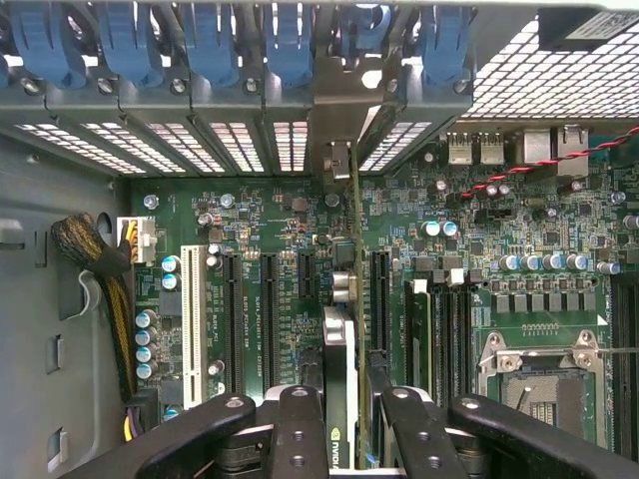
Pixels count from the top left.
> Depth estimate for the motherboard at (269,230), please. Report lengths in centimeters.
22.0 centimeters from the camera.
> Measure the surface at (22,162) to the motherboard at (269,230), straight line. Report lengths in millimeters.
It's about 115 millimeters.
